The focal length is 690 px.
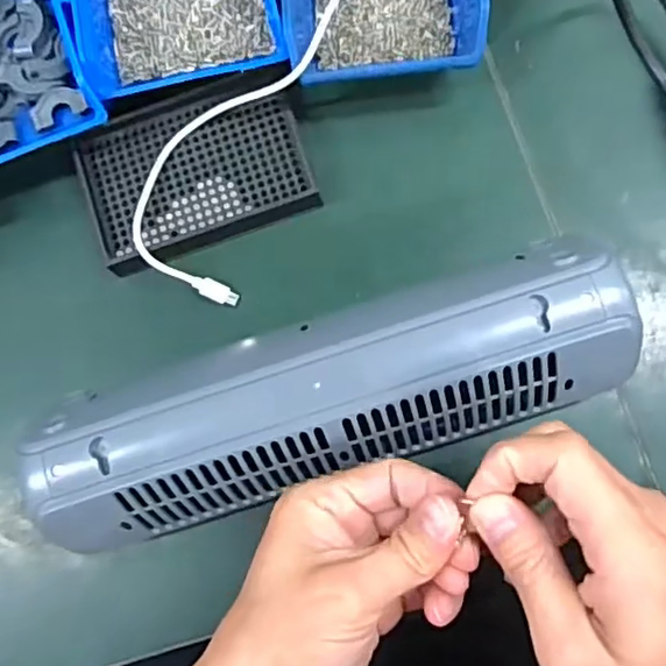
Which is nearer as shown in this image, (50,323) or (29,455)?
(29,455)

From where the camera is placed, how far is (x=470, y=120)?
42.6cm

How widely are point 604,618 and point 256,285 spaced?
26.1 centimetres

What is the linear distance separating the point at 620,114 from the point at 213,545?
35.8 cm

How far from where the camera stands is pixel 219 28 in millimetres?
435

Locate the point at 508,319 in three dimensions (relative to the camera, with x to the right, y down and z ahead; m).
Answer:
(0.082, -0.006, 0.326)

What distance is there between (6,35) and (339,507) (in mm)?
379

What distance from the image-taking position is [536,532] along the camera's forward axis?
273 millimetres

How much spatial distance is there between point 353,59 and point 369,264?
0.419 feet

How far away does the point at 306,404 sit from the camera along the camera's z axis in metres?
0.33

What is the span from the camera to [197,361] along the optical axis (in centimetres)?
42.5

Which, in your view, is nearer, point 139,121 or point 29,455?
point 29,455

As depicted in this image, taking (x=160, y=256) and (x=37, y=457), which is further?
(x=160, y=256)

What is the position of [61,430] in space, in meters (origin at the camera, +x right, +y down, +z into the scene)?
(-0.136, 0.049, 0.347)

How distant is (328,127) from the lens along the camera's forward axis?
43.3cm

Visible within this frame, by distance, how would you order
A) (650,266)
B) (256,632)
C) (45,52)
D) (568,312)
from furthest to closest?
(45,52) → (650,266) → (568,312) → (256,632)

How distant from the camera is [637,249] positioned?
0.41 metres

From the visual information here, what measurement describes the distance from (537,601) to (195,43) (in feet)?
1.22

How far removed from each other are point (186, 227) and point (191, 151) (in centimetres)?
4.8

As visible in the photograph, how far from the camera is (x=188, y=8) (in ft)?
1.43

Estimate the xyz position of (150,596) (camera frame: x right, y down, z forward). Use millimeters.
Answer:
(-108, 157, 412)

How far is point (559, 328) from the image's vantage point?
0.32 metres

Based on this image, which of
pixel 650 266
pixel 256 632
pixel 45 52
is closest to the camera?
pixel 256 632
